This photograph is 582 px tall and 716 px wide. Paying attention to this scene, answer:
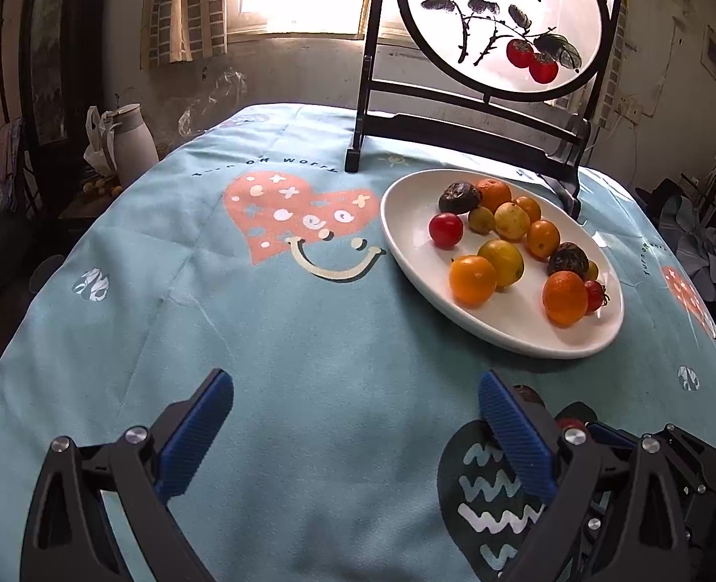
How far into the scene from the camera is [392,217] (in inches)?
10.57

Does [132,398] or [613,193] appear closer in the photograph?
[132,398]

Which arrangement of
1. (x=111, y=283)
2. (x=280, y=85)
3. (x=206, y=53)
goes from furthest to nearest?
(x=280, y=85), (x=206, y=53), (x=111, y=283)

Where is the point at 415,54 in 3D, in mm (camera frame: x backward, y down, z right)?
(-770, -754, 187)

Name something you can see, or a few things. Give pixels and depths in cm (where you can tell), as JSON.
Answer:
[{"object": "dark wooden screen", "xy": [480, 129]}, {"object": "blue-clothed desk", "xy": [304, 347], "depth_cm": 19.2}, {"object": "white plate", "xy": [500, 336], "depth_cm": 17.5}]

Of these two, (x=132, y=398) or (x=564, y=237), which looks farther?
(x=564, y=237)

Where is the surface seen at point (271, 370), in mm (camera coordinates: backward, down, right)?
(-178, 48, -52)

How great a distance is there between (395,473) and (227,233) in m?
0.223

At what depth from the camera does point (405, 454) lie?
6.15 inches

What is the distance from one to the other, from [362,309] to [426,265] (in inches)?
2.86

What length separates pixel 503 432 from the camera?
0.293 ft

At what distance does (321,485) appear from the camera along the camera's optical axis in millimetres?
138

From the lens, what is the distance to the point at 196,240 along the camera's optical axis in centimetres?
23.6

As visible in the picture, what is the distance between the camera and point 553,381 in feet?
0.627

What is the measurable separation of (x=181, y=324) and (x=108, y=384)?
0.070m

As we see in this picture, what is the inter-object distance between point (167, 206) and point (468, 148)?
40.1cm

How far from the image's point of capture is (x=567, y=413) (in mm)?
173

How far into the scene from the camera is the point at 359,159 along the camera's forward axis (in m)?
0.370
